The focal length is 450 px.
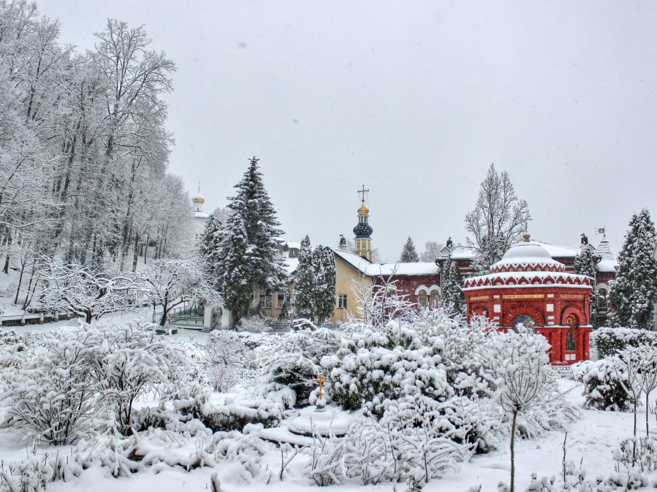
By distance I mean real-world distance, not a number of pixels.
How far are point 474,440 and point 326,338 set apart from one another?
11.2 ft

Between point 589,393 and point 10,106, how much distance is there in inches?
932

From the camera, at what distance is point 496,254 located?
90.9ft

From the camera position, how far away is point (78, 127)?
21058 mm

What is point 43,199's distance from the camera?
1855cm

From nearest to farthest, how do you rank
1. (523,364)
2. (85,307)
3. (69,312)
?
(523,364) < (85,307) < (69,312)

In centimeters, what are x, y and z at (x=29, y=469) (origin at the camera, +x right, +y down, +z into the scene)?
(-304, 227, 452)

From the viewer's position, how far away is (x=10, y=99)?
19.2 metres

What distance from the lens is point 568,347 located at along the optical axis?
742 inches

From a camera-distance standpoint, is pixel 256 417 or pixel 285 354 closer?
pixel 256 417

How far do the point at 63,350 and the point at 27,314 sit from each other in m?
18.2

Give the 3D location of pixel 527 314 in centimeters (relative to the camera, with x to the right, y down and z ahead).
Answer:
(696, 239, 1609)

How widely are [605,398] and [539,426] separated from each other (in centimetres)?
283

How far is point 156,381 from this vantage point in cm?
633

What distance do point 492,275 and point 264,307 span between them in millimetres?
23572

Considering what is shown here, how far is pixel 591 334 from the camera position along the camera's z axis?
18.4m

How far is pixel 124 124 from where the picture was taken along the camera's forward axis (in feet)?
73.8

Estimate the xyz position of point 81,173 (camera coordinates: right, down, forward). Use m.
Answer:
(-12.07, -3.52, 21.86)

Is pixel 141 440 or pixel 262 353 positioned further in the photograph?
pixel 262 353

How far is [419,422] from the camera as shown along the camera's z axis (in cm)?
680

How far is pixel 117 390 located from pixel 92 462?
98 cm

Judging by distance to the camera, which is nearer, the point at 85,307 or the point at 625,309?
the point at 85,307

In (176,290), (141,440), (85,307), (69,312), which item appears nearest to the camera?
(141,440)
